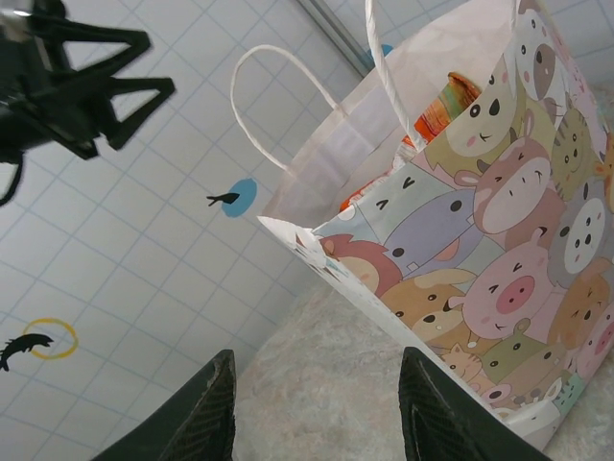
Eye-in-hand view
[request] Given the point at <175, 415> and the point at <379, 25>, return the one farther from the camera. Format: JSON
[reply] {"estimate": "point at <379, 25>"}
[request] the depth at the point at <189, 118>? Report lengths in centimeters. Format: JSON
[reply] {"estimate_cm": 66.4}
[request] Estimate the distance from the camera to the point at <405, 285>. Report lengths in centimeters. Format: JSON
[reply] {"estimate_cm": 19.8}
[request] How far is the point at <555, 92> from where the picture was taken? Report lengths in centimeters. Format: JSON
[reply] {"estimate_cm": 21.0}
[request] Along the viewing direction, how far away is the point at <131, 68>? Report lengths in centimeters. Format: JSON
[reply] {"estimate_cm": 61.6}
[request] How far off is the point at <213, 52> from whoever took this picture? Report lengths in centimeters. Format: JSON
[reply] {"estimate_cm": 66.7}
